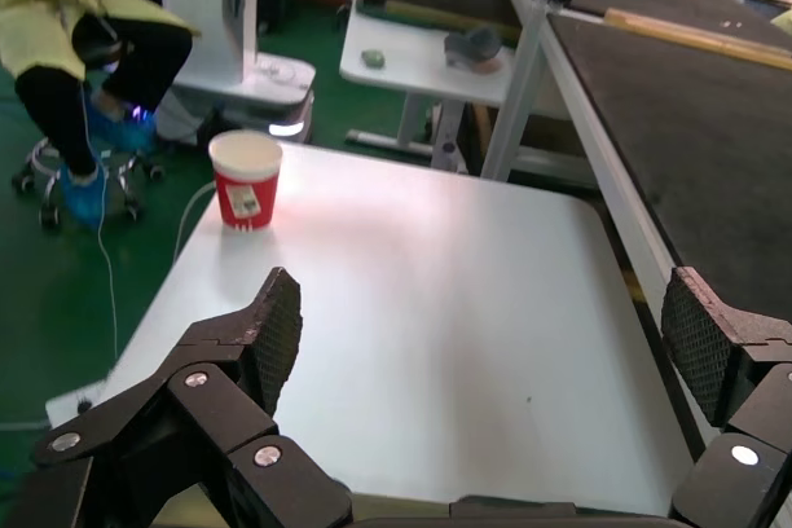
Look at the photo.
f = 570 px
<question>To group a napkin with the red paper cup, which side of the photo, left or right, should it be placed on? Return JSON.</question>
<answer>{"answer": "left"}</answer>
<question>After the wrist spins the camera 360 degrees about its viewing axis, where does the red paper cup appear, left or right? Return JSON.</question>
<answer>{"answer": "left"}</answer>
